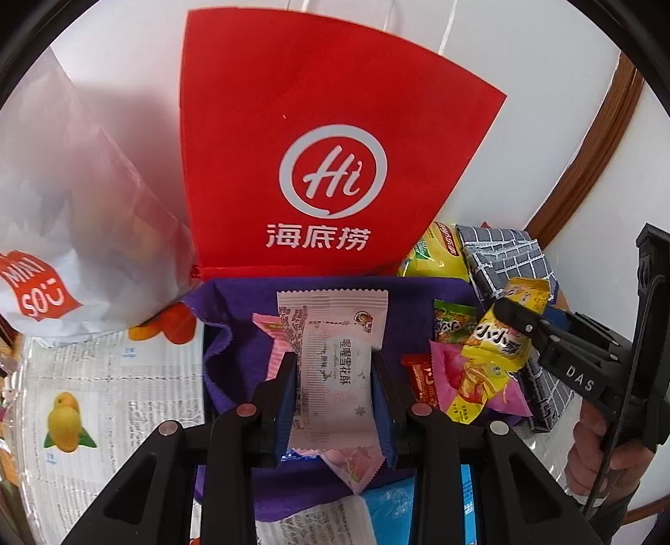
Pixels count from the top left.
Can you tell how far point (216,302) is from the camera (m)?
0.231
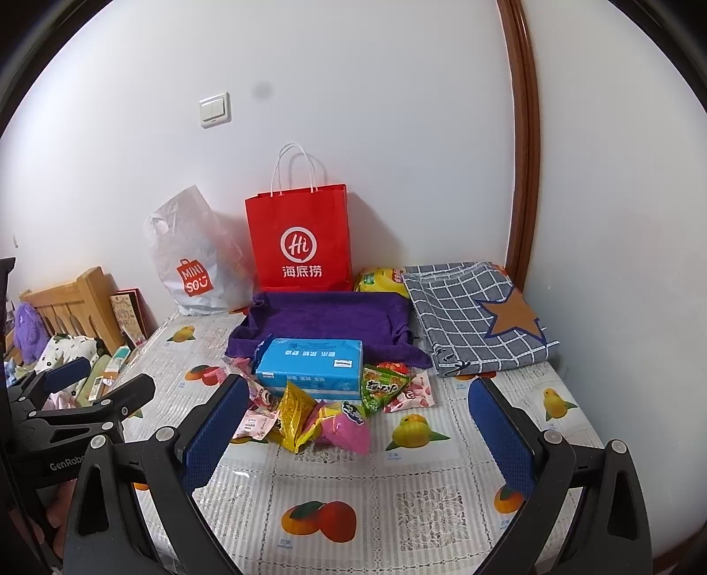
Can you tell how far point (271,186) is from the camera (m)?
0.626
